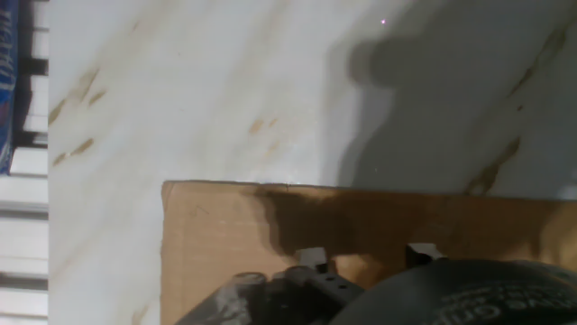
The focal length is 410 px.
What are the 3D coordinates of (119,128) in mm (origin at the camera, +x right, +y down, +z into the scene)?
(-107, -22, 251)

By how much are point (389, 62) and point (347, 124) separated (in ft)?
0.146

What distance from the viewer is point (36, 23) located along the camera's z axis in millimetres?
249

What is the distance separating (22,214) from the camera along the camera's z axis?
25.6cm

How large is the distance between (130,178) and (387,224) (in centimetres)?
16.0

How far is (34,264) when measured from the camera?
25.8 cm

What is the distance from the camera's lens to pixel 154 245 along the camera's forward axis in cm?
25.4

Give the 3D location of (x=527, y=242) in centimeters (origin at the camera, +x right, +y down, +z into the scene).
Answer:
(13.9, 4.6, 24.5)

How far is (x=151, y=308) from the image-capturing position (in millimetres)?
255

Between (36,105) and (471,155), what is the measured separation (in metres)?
0.268

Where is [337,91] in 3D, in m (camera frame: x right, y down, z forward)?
(0.026, -0.045, 0.248)

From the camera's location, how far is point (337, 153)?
0.817 feet

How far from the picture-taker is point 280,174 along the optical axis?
0.250 meters

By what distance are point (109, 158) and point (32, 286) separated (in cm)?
9.6

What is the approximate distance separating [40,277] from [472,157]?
10.98 inches

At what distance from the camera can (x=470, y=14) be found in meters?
0.245

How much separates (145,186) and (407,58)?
178 mm

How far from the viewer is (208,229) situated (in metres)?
0.250
